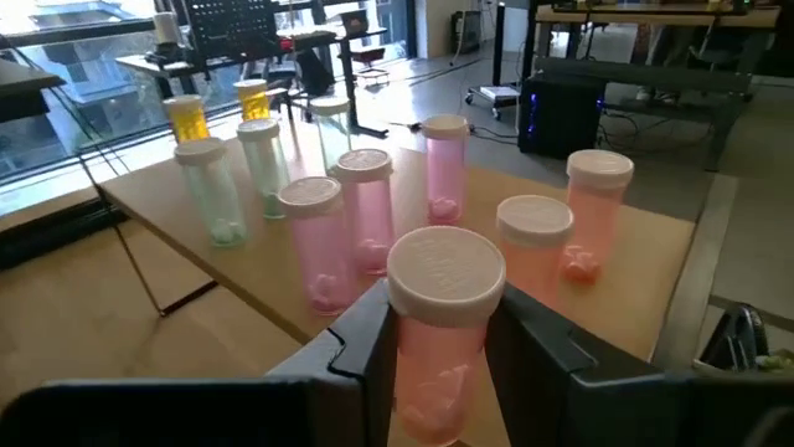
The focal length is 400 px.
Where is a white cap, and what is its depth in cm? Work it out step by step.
Pixel: (444, 265)
Endpoints: (387, 276), (505, 276)
Size in the image = 505 − 387 = 118 px
True size ≈ 2.5 cm
Depth = focal length × true size / size in the image = 400 × 2.5 / 118 = 8.5 cm
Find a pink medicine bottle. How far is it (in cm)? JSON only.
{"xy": [362, 173], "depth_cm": 17.9}
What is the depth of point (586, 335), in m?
0.071
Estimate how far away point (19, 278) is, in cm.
46.6
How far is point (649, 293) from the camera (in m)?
0.193
